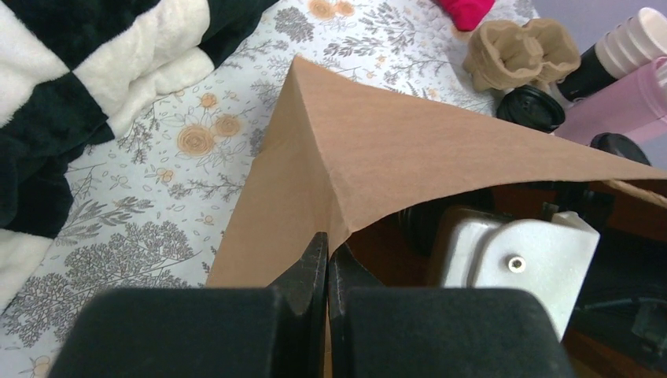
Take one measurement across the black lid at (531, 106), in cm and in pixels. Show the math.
True size ≈ 10.2 cm
Edge pixels: (503, 98), (564, 117)
Size in pixels = √((564 − 503)² + (117 − 98)²) = 64 px
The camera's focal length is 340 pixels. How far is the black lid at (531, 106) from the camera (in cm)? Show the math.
Depth = focal length × true size / size in pixels = 340 × 10.2 / 64 = 54.2 cm
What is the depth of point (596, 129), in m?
0.543
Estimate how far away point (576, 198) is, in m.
0.181
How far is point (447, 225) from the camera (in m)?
0.122
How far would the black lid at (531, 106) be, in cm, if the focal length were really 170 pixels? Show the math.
Depth = focal length × true size / size in pixels = 170 × 10.2 / 64 = 27.1 cm
